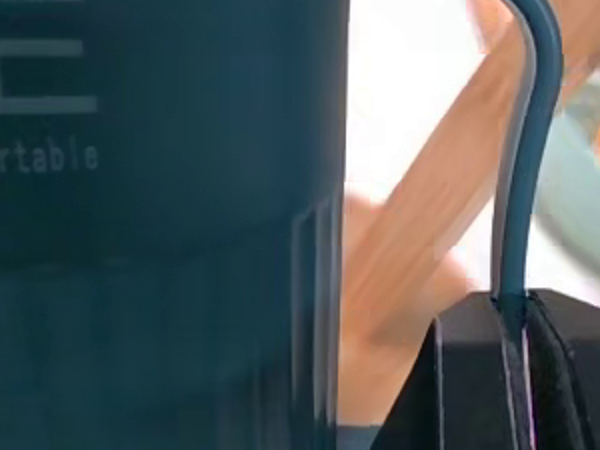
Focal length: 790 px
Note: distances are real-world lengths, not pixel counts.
**how far between the spot at x=283, y=231 and the spot at x=219, y=367**
1.6 cm

**Give me the range from the camera to the spot at x=283, y=231.**
8.9 cm

**Work out how far the spot at x=259, y=449 is from the camera's viewpoint.**
9.4 cm

